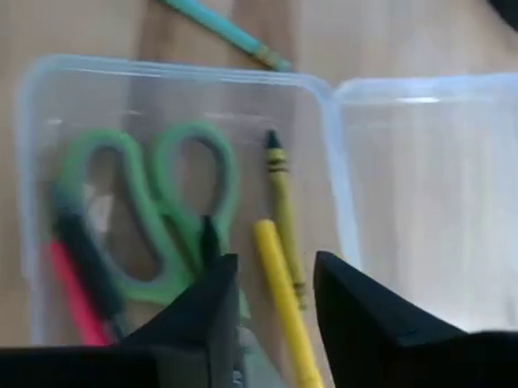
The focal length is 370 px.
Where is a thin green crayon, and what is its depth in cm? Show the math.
Pixel: (281, 209)
Endpoints: (271, 129), (295, 293)
Apparent span = sqrt((295 - 271)**2 + (293 - 129)**2) = 166 px
True span ~ 8.1 cm
Distance = focal length * true span / apparent span = 370 * 8.1 / 166 = 18.1 cm
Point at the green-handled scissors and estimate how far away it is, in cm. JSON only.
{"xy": [160, 215], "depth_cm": 15.3}
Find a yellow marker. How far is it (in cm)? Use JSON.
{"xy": [288, 299], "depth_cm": 16.0}
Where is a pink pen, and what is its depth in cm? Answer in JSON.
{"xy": [76, 296], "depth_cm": 13.5}
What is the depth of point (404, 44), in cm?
24.4
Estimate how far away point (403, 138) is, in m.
0.231
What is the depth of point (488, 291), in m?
0.243
